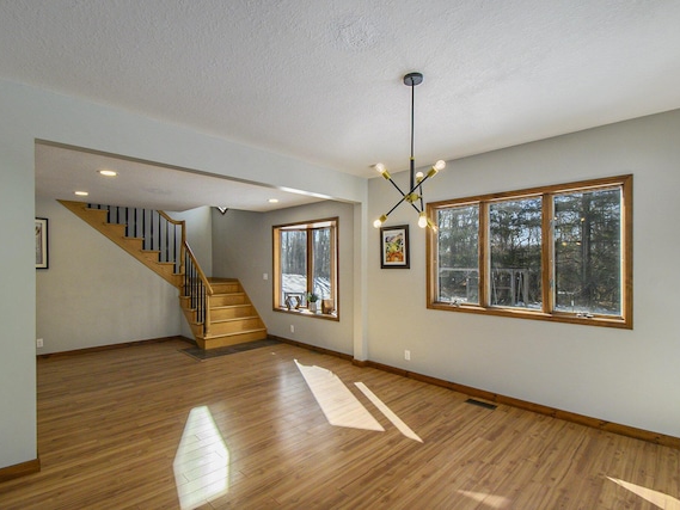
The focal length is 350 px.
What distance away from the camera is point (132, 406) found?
12.3 ft

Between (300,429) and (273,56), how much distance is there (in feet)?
9.63

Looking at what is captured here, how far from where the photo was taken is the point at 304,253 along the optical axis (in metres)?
6.49

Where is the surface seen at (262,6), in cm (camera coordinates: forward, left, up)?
(163, 36, 115)

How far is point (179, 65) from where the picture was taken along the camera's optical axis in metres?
2.14

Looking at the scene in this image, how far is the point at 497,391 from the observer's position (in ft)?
12.1

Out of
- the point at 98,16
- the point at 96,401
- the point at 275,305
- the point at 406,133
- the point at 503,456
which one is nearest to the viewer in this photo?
the point at 98,16

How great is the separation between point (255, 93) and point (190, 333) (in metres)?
5.78

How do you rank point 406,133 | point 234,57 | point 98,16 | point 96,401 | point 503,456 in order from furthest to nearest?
point 96,401, point 406,133, point 503,456, point 234,57, point 98,16

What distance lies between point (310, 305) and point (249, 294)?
1.76 meters

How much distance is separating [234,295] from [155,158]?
14.8 ft

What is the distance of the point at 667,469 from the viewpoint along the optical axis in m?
2.46

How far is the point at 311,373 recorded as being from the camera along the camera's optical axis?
15.6ft

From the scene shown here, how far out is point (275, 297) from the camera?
671 centimetres

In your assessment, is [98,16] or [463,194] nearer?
[98,16]

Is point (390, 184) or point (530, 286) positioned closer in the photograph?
point (530, 286)

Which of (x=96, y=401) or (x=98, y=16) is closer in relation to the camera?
(x=98, y=16)

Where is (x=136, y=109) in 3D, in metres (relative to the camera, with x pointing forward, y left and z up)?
(2.77, 1.57, 1.13)

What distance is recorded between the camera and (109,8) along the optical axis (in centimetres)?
166

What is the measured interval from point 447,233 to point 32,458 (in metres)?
4.21

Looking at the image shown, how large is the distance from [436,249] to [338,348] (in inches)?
90.8

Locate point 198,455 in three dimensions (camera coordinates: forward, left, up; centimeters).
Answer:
(276, 109, -156)

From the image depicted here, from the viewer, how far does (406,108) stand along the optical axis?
8.81 ft
